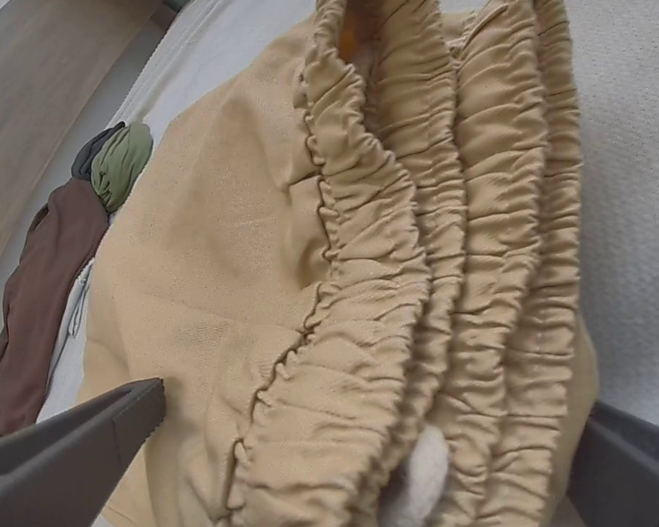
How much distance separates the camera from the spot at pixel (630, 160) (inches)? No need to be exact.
3 inches
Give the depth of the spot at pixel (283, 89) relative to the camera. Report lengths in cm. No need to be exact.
12 centimetres
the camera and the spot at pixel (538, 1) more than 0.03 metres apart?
yes
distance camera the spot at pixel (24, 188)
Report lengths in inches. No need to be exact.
30 inches
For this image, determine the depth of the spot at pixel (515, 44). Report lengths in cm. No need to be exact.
6 centimetres
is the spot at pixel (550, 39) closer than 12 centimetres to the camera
yes
